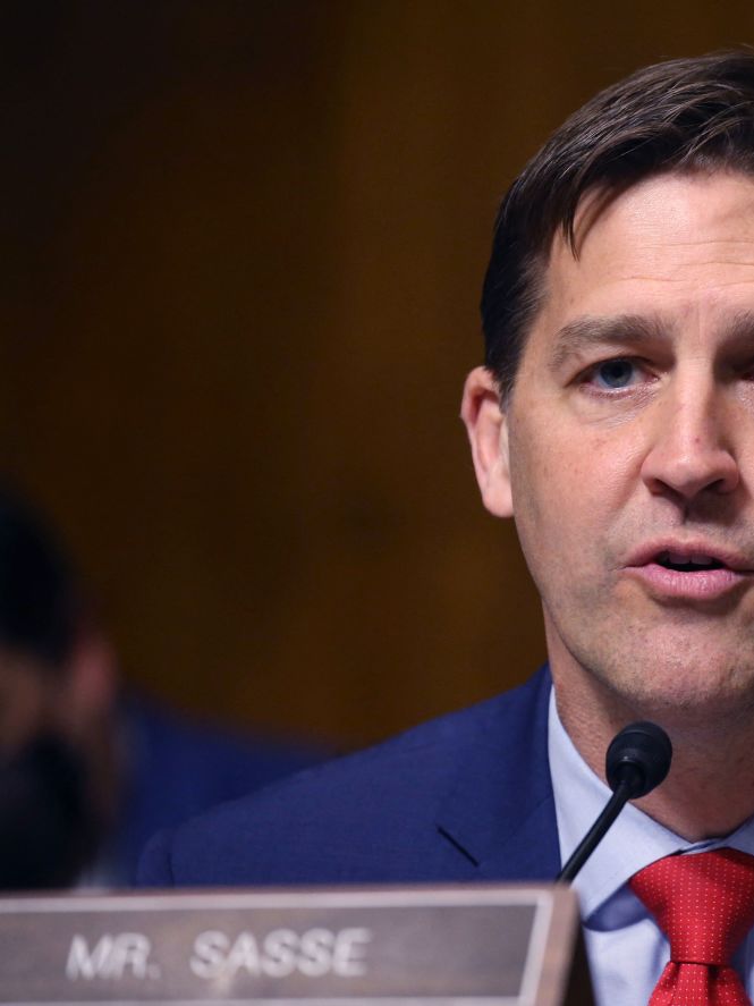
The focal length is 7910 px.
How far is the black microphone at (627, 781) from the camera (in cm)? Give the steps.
Edge pixels: (633, 723), (569, 884)
Actual size across the view: about 5.8 cm
Apparent size = sqrt((633 - 569)^2 + (884 - 723)^2) = 173 px
Distance = focal length * actual size / apparent size = 7910 * 5.8 / 173 = 265.2 cm
